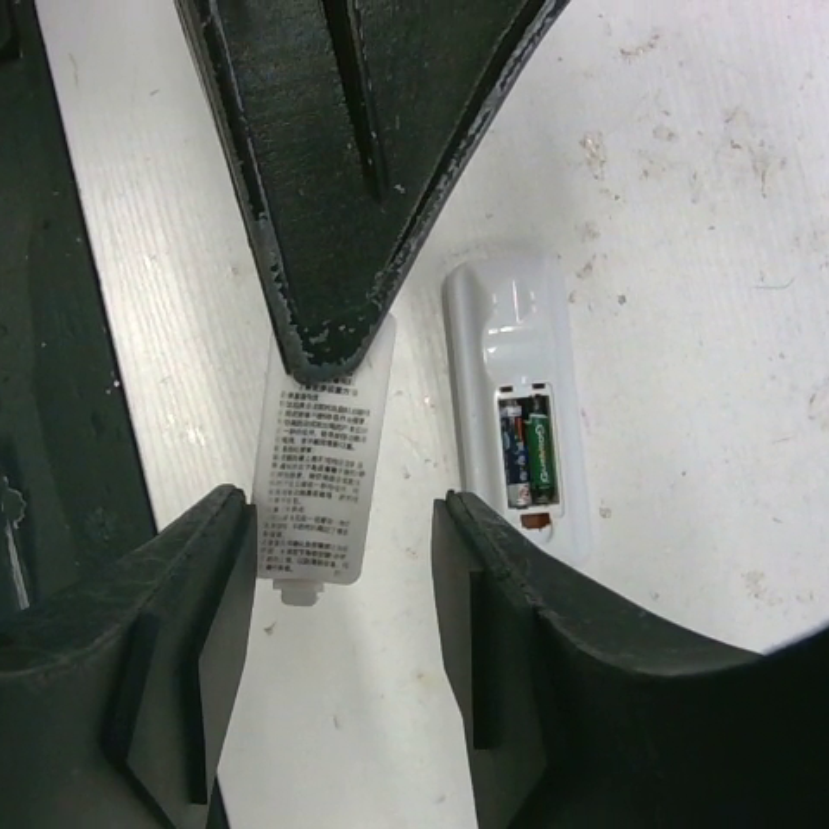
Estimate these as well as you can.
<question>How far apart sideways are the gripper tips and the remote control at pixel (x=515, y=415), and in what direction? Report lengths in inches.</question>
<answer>2.7 in right.</answer>
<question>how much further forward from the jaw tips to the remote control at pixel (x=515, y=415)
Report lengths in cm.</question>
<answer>~11.8 cm.</answer>
